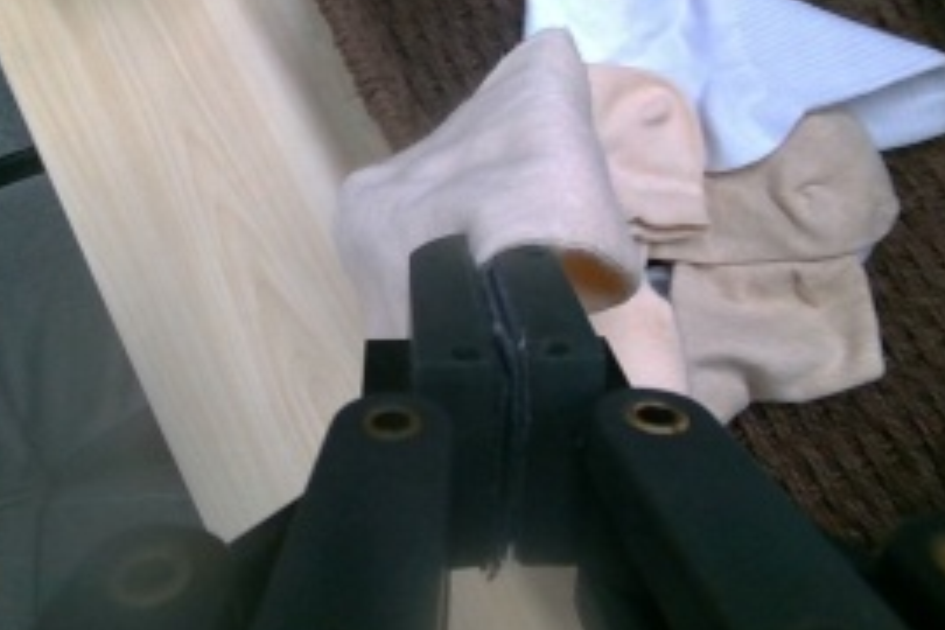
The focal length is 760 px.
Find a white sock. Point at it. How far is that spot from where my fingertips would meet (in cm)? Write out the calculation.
Where the fingertips would meet: pixel (468, 295), depth ≈ 11.2 cm
White sock: pixel (736, 43), depth ≈ 32.6 cm
Ahead = object depth - fingertip depth = 32.6 - 11.2 = 21.4 cm
Right of the fingertips ≈ 13.3 cm
Down from the fingertips ≈ -9.6 cm
Distance = √(ahead² + right² + down²) = √(21.4² + 13.3² + (-9.6)²) = 27.0 cm
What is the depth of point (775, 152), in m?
0.311
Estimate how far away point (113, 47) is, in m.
0.385
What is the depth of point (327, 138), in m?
0.365
